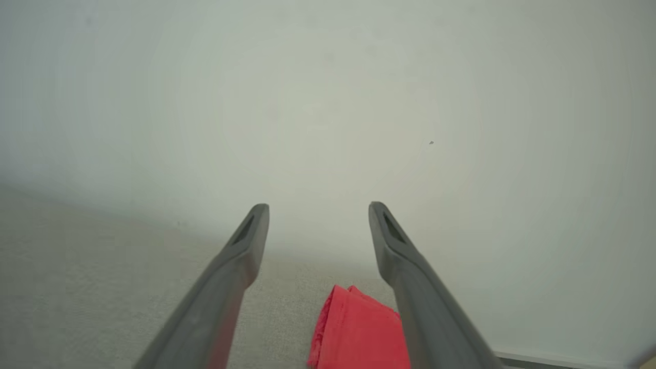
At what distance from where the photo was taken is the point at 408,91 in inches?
15.28

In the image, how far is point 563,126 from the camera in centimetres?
40.0

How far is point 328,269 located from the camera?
1.747 ft

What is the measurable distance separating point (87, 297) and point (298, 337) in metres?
0.219

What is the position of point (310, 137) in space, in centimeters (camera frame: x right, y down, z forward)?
(-3.2, -11.1, 42.2)

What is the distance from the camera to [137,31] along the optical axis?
1.194 feet

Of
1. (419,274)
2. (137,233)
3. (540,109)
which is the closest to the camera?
(419,274)

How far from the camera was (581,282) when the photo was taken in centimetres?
52.9

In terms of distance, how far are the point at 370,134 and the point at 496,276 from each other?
1.352ft

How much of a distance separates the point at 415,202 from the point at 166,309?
1.332ft

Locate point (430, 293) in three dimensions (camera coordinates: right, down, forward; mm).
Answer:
(28, 25, 67)

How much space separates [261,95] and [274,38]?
0.270ft

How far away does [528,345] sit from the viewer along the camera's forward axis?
0.611 m

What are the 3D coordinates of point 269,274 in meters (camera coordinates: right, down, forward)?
(-0.083, 0.099, 0.347)

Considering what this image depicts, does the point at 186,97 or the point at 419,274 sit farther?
the point at 186,97

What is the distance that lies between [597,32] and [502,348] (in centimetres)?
67.9

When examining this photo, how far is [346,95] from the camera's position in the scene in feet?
1.291

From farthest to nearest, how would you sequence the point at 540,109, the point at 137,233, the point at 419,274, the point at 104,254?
the point at 540,109, the point at 137,233, the point at 104,254, the point at 419,274

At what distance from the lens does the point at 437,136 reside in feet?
1.359

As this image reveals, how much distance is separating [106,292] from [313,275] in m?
0.241

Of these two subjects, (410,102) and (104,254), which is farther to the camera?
(410,102)

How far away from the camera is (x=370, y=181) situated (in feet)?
1.478

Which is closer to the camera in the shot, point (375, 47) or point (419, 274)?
point (419, 274)
